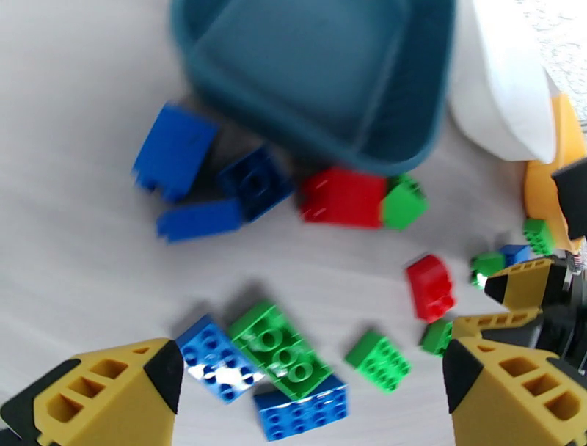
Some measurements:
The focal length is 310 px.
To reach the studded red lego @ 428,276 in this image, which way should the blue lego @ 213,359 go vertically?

up

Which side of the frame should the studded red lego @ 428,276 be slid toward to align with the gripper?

left

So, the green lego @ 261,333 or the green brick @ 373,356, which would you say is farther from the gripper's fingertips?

green brick

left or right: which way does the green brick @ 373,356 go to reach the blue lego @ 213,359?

left

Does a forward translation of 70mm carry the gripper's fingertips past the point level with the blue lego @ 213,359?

Yes

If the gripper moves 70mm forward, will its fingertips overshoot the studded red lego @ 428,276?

No

